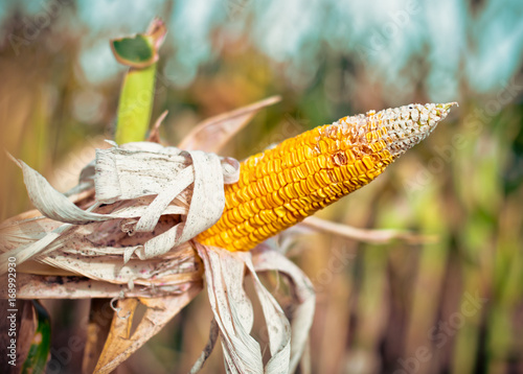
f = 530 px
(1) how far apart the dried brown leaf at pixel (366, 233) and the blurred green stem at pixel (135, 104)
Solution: roughly 18.7 centimetres
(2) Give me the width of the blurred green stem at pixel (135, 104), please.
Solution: That'd be about 2.1 centimetres.
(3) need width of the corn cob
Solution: I'd estimate 3.8 centimetres.
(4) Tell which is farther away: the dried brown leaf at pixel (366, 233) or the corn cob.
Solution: The dried brown leaf is deeper.
